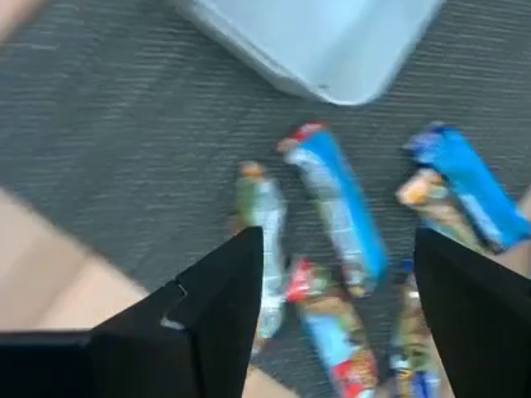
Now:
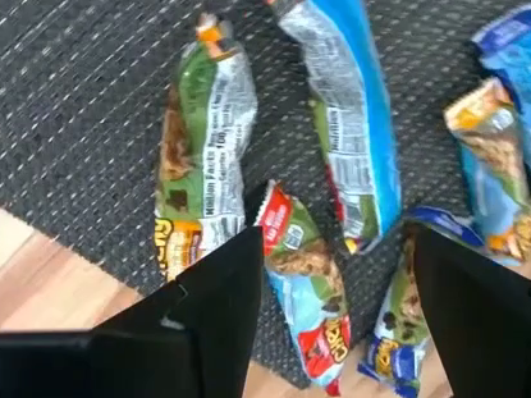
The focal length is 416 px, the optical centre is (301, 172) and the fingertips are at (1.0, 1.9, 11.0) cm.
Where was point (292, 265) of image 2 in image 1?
[319, 306]
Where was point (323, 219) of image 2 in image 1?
[337, 275]
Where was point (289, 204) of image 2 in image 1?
[313, 266]
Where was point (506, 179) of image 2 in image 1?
[455, 231]
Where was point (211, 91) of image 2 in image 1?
[256, 202]
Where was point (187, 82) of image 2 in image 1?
[241, 198]
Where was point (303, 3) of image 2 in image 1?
[299, 148]
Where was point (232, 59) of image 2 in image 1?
[266, 182]
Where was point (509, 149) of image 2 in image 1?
[450, 210]
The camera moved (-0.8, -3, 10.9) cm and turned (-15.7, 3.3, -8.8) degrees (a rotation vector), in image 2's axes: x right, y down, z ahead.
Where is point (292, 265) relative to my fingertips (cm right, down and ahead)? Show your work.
In image 1: (319, 306)
Lens distortion: small
Without the rotation = (319, 306) rotated by (15.7, -3.3, 8.8) degrees = (283, 187)
Disparity in y = 187 - 265 = -78 px
Pixels from centre = 187 - 172 = 15 px
Depth = (focal length * move down - pixels from centre * move ahead) / disparity = (416 * (-3) - 15 * 10.9) / (-78) = (-1248 - 163.5) / (-78) = -1411.5 / (-78) = 18.1 cm
Right of the camera = (x - centre x) * depth / focal length = (292 - 301) * 18.1 / 416 = -0.4 cm
Down from the camera = (y - centre y) * depth / focal length = (265 - 172) * 18.1 / 416 = 4.0 cm
From the fingertips = (right, down, depth) - fingertips = (-0.4, 4.0, 18.1) - (1.0, 1.9, 11.0) = (-1.4, 2.1, 7.1) cm
Between the fingers? no
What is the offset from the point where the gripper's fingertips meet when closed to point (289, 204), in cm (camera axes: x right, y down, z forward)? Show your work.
In image 1: (313, 266)
Lens distortion: small
Without the rotation = (313, 266) rotated by (15.7, -3.3, 8.8) degrees = (283, 150)
Disparity in y = 150 - 204 = -54 px
Pixels from centre = 150 - 172 = -22 px
Depth = (focal length * move down - pixels from centre * move ahead) / disparity = (416 * (-3) - (-22) * 10.9) / (-54) = (-1248 - (-239.8)) / (-54) = -1008.2 / (-54) = 18.7 cm
Right of the camera = (x - centre x) * depth / focal length = (289 - 301) * 18.7 / 416 = -0.5 cm
Down from the camera = (y - centre y) * depth / focal length = (204 - 172) * 18.7 / 416 = 1.4 cm
From the fingertips = (right, down, depth) - fingertips = (-0.5, 1.4, 18.7) - (1.0, 1.9, 11.0) = (-1.5, -0.5, 7.7) cm
Between the fingers? no
